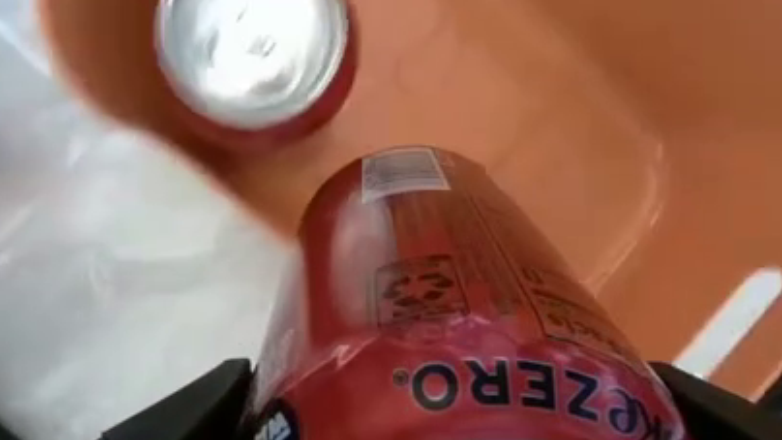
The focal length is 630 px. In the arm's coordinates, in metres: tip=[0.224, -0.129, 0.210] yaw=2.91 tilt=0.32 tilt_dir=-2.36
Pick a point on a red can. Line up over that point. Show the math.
Red can: pixel (469, 363)
Going straight down, the gripper lands at: (425, 391)
Offset right in the picture ~ -0.006 m, ignoring height (the point only appears right of the landing spot because of the viewpoint)
Offset up in the picture ~ 0.013 m
Picture right, in the arm's axes = (cos(yaw), sin(yaw)) = (cos(2.91), sin(2.91)) = (-0.973, 0.230)
Picture up, in the arm's axes = (-sin(yaw), cos(yaw)) = (-0.230, -0.973)
Move = offset right * picture right + offset up * picture up = -0.006 * (-0.973, 0.230) + 0.013 * (-0.230, -0.973) = (0.003, -0.014) m
Goal = tip + move = (0.224, -0.129) + (0.003, -0.014) = (0.227, -0.143) m
Distance to move = sqrt(0.003**2 + (-0.014)**2) = 0.014 m
Already lined up (within 0.02 m)? 0.014 < 0.02, so yes
